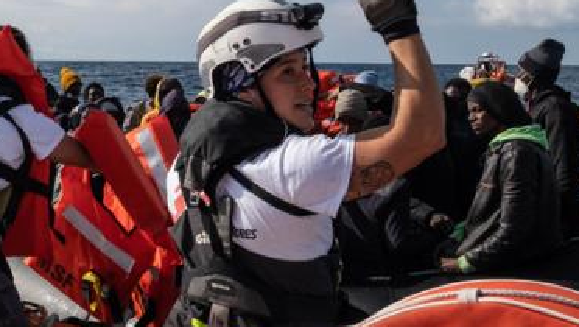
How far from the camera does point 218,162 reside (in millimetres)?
2184

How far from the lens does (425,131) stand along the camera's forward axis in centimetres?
198

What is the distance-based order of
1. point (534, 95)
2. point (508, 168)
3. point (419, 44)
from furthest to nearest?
point (534, 95), point (508, 168), point (419, 44)

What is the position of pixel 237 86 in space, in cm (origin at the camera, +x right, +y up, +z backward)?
(-17, 25, -231)

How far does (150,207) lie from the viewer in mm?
3594

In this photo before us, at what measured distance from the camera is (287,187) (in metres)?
2.08

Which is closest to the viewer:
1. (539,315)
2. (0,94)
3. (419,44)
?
(539,315)

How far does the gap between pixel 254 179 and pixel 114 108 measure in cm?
862

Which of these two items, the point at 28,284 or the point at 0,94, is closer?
the point at 0,94

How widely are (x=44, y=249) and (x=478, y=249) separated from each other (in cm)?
291

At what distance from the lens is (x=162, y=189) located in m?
4.61

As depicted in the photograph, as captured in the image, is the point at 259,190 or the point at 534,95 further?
the point at 534,95

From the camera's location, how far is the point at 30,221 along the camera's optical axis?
355 centimetres

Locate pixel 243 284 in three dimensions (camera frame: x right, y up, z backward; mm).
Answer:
(-152, -378, -2322)

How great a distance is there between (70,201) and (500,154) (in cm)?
284

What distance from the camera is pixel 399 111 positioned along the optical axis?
1993 millimetres

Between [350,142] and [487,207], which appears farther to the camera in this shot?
[487,207]

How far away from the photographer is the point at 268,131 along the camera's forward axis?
85.6 inches

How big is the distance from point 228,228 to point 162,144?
286 cm

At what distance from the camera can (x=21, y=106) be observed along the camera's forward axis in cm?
314

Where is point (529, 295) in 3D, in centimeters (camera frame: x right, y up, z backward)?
(46, -25, -153)

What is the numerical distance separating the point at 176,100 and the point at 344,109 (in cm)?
206

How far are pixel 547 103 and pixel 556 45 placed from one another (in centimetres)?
63
